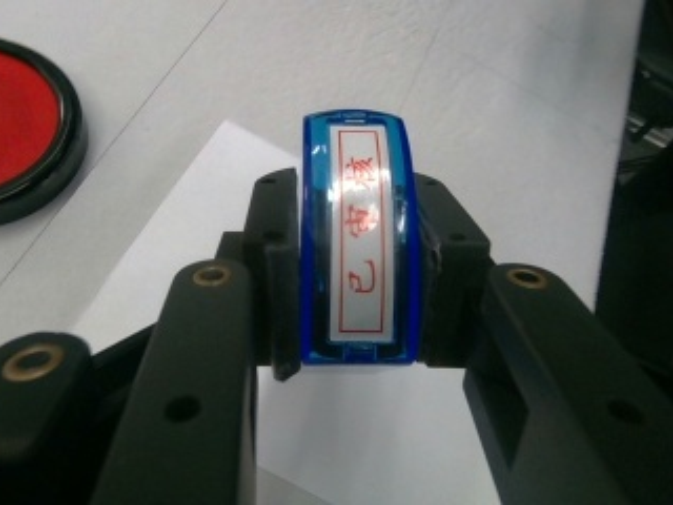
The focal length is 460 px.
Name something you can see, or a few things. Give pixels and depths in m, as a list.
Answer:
- blue stamp [360, 243]: 0.095 m

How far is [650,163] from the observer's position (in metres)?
0.38

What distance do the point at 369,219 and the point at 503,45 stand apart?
190mm

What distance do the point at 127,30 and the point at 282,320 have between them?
0.16 m

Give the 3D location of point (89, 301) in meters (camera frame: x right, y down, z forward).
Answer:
(-0.080, 0.016, 0.142)

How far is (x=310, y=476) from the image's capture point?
0.466 ft

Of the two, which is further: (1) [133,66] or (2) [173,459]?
(1) [133,66]

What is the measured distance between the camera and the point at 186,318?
2.64 inches

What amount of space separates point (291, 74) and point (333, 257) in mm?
128

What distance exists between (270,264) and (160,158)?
10.4cm

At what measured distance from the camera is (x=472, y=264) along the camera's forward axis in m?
0.09

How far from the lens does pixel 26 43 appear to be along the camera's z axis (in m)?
0.17

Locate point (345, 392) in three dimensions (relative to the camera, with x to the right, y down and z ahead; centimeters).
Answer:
(0.3, 4.7, 15.4)

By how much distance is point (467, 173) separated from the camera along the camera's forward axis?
0.661ft

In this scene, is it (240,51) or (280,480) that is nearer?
(280,480)

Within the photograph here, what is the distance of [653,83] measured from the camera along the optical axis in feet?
2.15

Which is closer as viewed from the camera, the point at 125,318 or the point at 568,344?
the point at 568,344

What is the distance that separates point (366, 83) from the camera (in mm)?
205
